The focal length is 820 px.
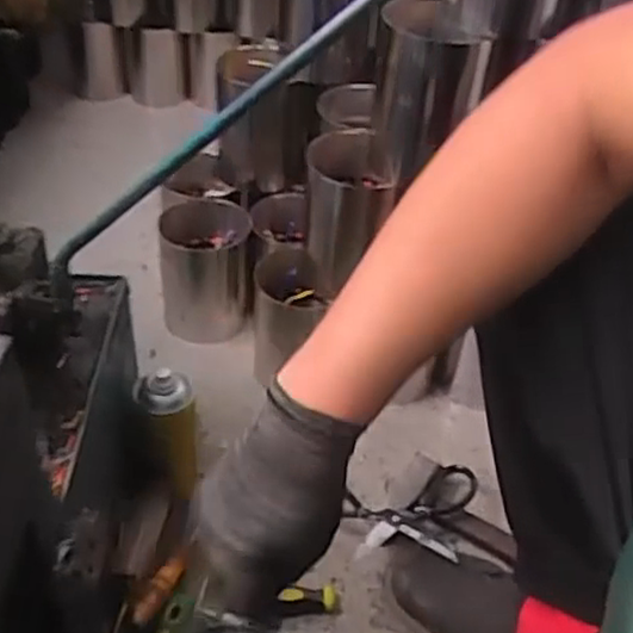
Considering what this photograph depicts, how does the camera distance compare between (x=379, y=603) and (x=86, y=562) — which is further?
(x=379, y=603)

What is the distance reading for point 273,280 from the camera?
102.6 cm

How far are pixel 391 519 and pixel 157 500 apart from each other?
255 millimetres

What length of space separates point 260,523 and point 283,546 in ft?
0.06

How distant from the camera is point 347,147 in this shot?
94.7 cm

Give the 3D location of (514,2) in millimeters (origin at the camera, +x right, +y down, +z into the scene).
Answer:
(182, -290, 765)

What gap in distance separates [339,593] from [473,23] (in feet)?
1.93

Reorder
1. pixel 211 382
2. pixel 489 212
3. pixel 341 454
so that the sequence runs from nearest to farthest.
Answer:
pixel 489 212 < pixel 341 454 < pixel 211 382

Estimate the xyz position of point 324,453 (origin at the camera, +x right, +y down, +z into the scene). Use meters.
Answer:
(0.005, 0.081, 0.484)

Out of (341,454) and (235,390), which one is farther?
(235,390)

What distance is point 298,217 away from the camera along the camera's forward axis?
1157 millimetres

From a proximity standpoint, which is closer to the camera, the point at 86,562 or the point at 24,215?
the point at 86,562

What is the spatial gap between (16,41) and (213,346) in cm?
76.5

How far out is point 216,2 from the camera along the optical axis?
148.3 centimetres

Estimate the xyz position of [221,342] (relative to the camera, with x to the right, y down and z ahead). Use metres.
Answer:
(-0.139, 0.038, 1.185)

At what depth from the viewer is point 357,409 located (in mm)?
487

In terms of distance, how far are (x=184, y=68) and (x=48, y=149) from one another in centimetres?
31.0

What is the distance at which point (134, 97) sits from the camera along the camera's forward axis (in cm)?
164.3

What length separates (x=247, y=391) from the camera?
1.10 metres

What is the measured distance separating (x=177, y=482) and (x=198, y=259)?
29.5cm

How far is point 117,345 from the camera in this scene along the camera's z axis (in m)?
0.77

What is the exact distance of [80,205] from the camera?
153.4 cm

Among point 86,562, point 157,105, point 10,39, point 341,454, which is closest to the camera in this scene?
point 341,454
